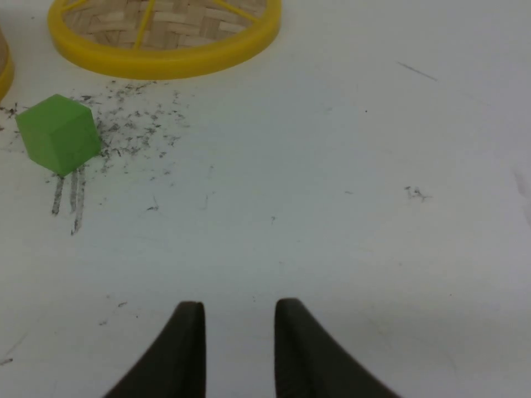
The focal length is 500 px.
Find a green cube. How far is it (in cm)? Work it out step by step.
Pixel: (58, 134)
Edges: (42, 101), (78, 168)
Apparent span = √((78 − 42)² + (168 − 101)²) = 76 px
Real span ≈ 4.9 cm
Distance from the camera = focal length × real span ÷ apparent span = 500 × 4.9 ÷ 76 = 32.2 cm
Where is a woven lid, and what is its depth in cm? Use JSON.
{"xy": [163, 33], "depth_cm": 43.0}
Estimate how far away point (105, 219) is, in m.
0.30
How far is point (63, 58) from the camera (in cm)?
45.2
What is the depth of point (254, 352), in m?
0.24
